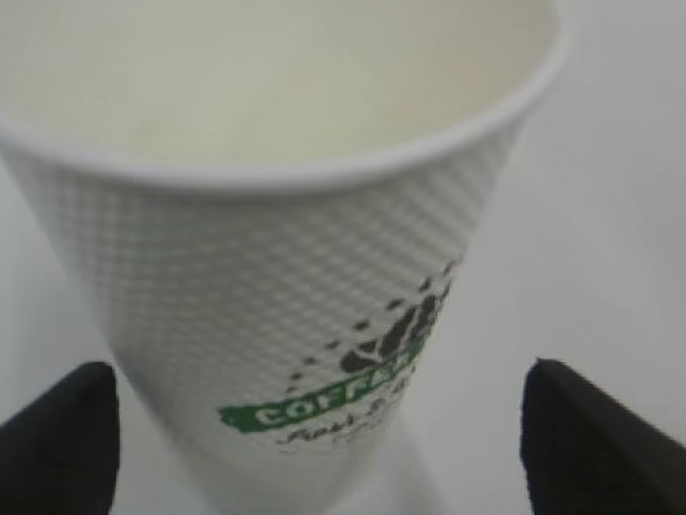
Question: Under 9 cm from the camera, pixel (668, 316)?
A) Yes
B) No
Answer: B

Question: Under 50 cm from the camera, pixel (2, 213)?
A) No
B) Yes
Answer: B

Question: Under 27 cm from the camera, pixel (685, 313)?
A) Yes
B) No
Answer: A

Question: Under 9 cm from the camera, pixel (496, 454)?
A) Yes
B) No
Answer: B

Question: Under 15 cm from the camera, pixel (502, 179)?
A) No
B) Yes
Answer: A

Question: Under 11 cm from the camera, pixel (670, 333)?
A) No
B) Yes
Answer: A

